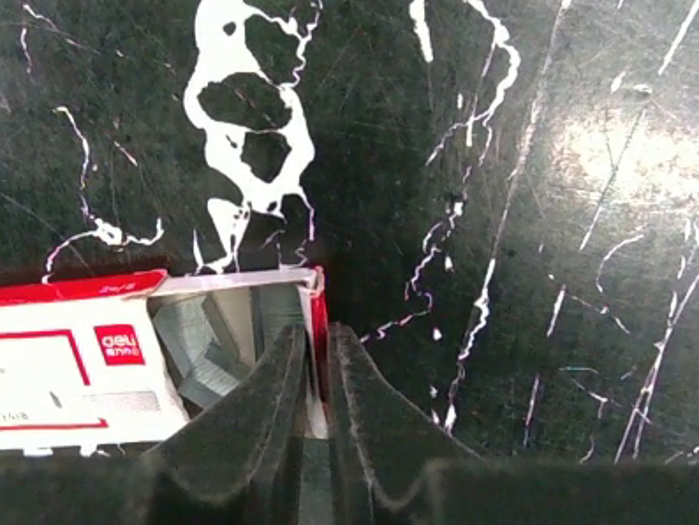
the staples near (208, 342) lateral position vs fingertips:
left: 23 millimeters
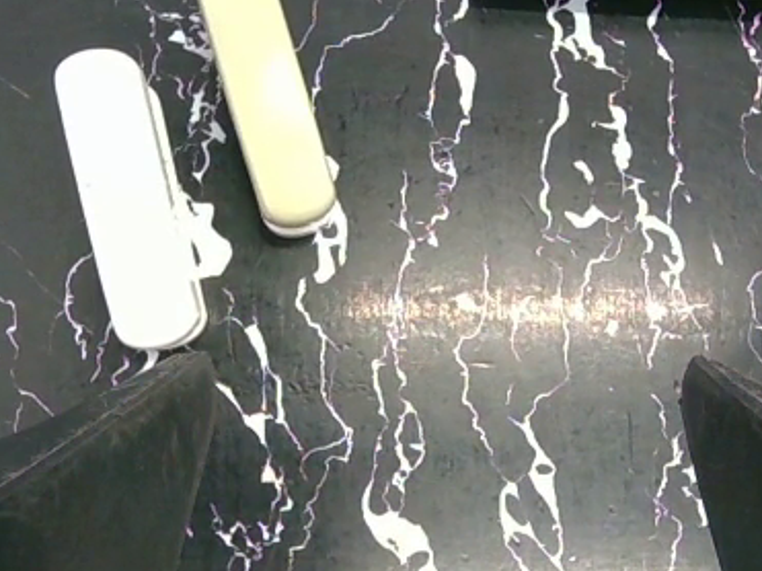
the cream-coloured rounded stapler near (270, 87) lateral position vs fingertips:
left: 65 millimeters
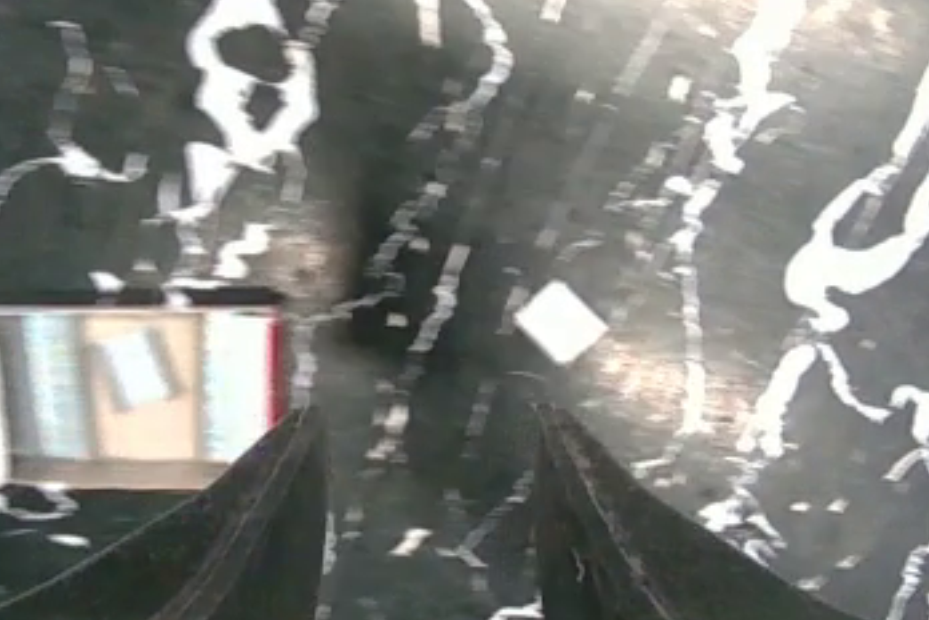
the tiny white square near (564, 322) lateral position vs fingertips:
right: 28 millimeters
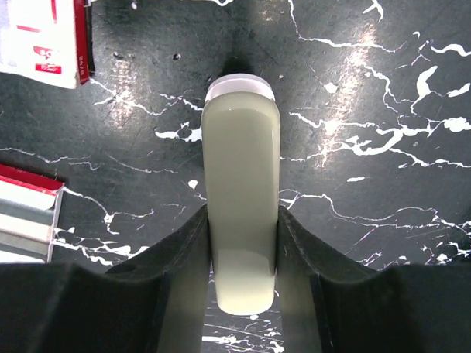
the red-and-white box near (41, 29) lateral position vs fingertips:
left: 79 millimeters
